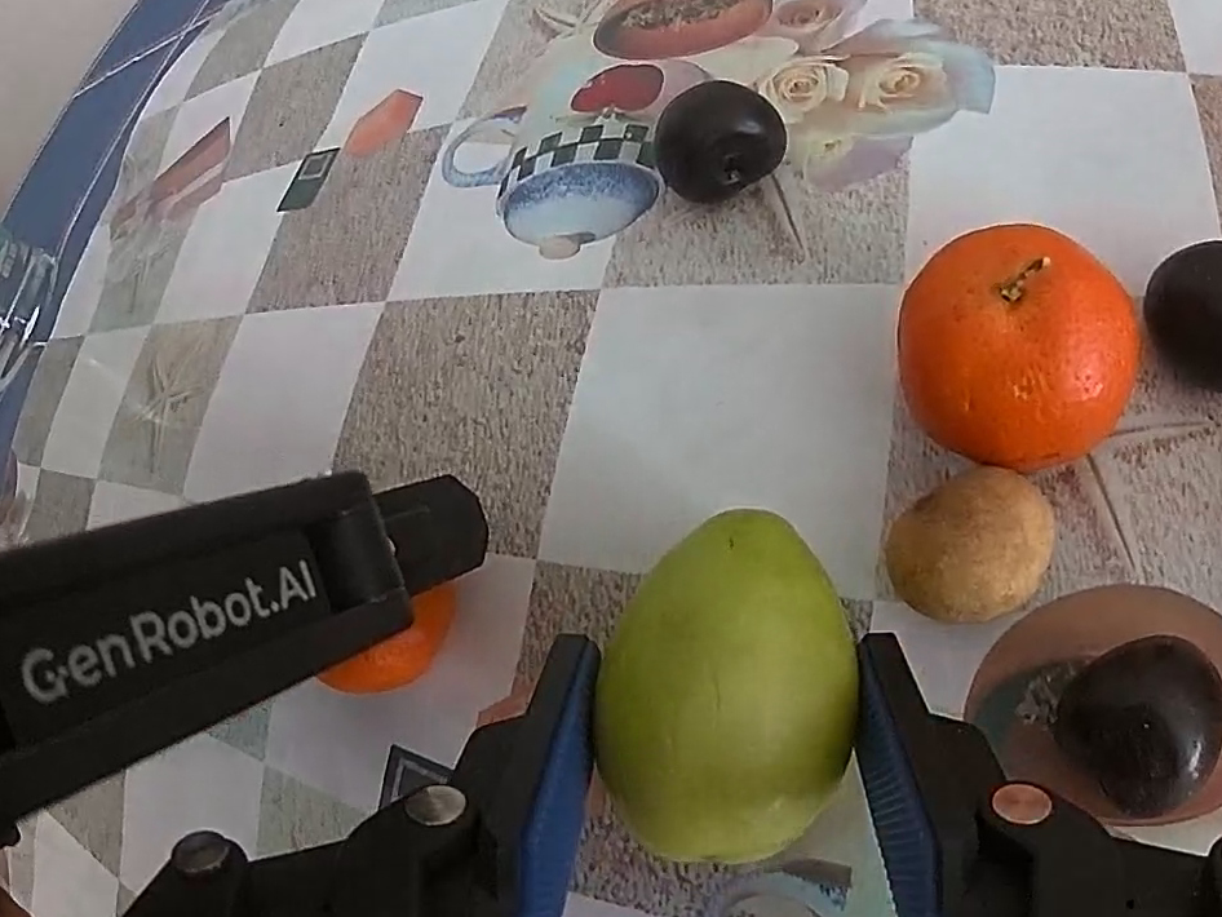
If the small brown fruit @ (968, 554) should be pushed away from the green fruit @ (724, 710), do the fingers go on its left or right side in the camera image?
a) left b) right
a)
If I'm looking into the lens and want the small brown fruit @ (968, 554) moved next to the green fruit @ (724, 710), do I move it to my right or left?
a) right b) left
a)
